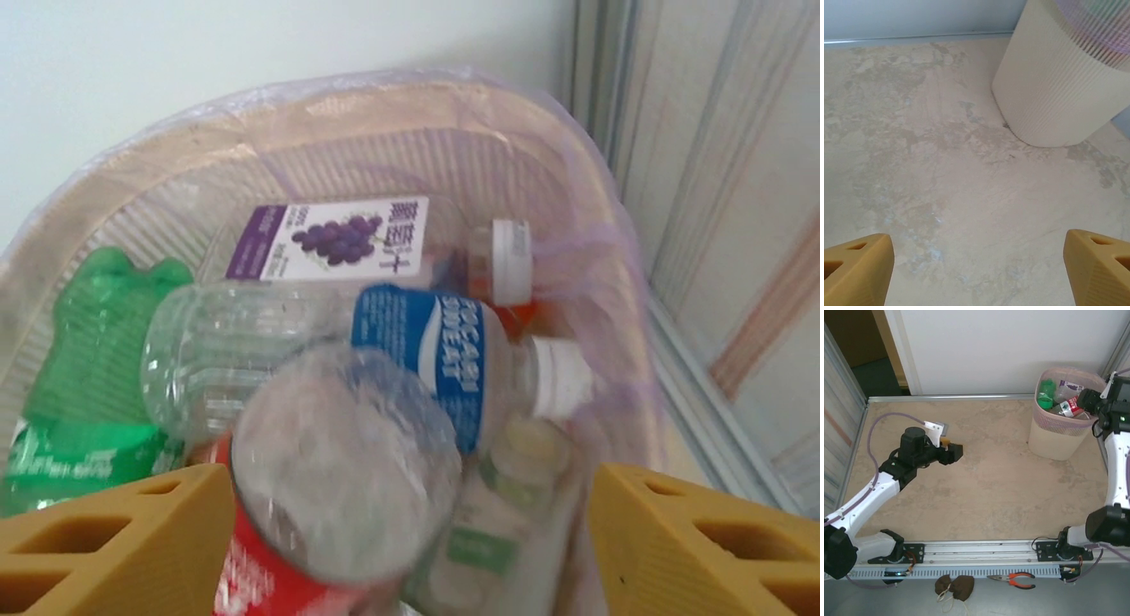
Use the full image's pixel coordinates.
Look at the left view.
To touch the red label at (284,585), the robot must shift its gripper 0.030 m left, 0.040 m down and 0.007 m forward.
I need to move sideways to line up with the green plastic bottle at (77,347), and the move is 0.141 m left.
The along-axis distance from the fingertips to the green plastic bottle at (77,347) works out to 0.110 m.
